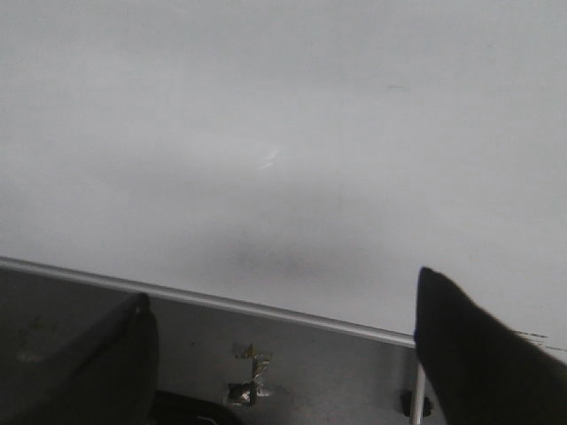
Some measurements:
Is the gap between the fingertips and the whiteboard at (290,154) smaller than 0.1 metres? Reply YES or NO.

NO

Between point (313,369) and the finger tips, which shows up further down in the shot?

point (313,369)

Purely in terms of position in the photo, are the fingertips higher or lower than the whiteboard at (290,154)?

lower

